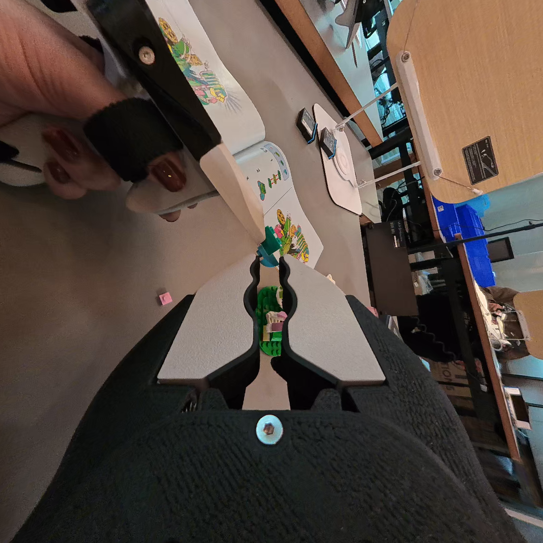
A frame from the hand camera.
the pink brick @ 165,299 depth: 7.0 inches
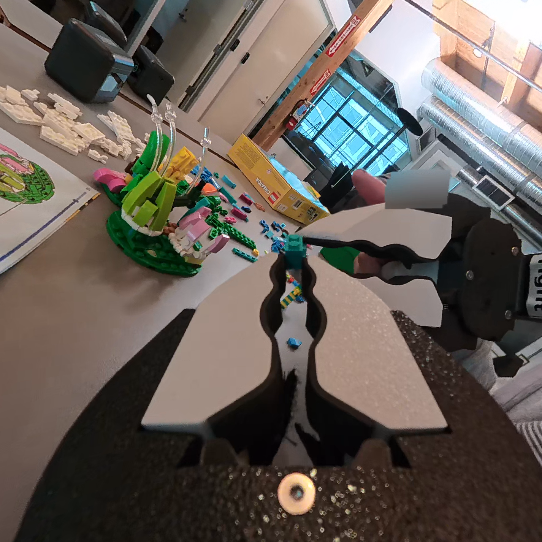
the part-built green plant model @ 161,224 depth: 8.5 inches
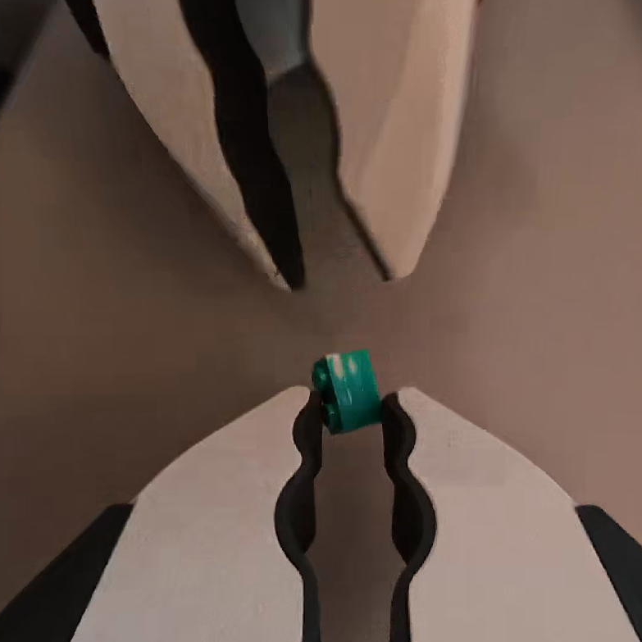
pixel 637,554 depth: 3.2 inches
